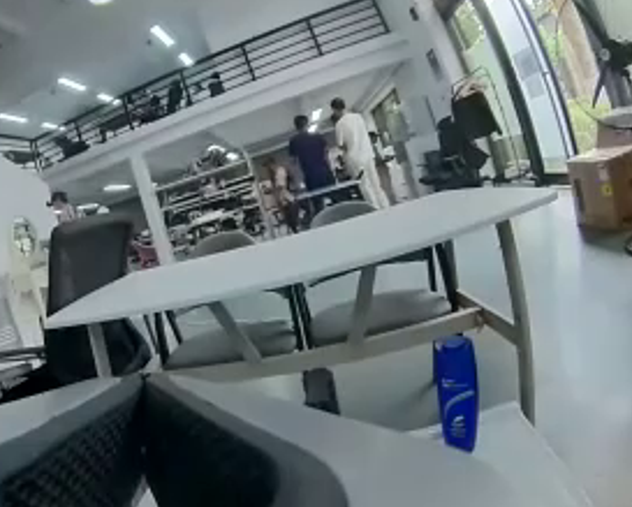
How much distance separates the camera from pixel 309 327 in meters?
1.18

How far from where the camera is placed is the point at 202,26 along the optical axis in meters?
4.96

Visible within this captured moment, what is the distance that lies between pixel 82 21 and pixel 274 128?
156.84 inches

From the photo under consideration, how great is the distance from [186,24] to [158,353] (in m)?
5.97

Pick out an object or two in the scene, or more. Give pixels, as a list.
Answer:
- blue bottle (457, 390)

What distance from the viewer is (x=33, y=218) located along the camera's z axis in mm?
3449

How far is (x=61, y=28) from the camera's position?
417.4 centimetres

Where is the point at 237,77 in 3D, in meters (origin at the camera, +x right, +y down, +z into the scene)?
(-1.120, -2.906, 5.285)

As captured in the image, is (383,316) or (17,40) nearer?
(383,316)

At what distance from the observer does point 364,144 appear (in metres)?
4.18

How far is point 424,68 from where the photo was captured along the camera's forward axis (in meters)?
5.02

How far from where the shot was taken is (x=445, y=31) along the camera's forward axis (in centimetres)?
446.2

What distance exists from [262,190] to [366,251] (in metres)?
4.92

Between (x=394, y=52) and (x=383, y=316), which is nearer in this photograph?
(x=383, y=316)

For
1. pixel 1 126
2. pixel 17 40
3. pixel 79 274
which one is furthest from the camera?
pixel 1 126

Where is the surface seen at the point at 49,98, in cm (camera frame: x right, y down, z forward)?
(-483.9, -301.0, 481.5)

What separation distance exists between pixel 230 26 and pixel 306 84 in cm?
164.9

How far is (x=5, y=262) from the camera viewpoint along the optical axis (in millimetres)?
2793
